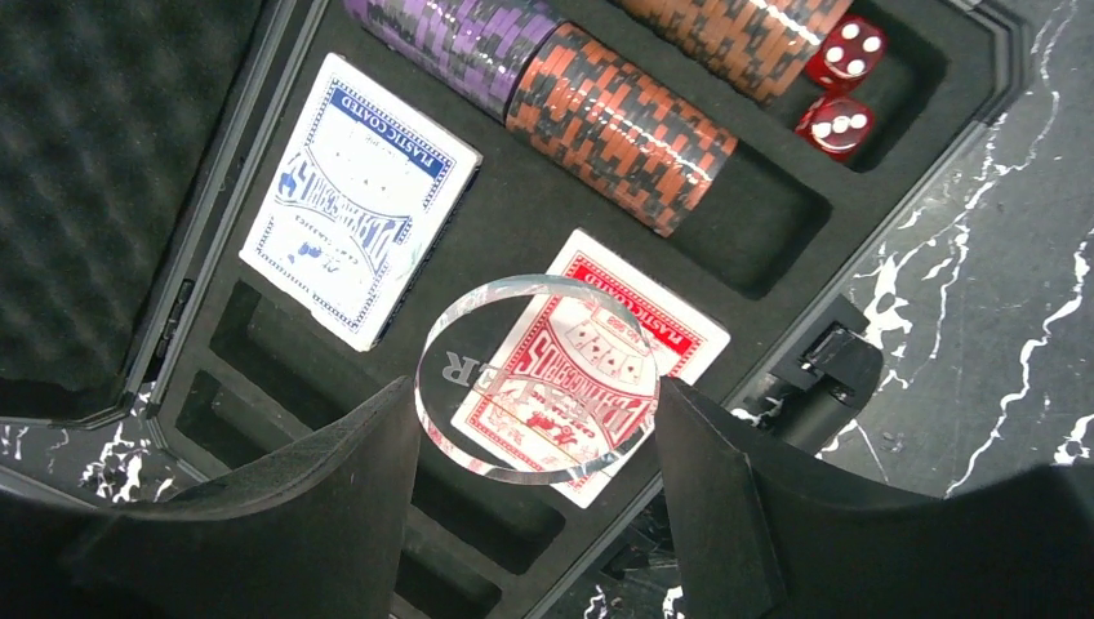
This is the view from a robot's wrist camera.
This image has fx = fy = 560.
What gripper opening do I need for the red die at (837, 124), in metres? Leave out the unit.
0.020
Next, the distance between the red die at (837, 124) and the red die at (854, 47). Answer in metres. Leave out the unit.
0.023
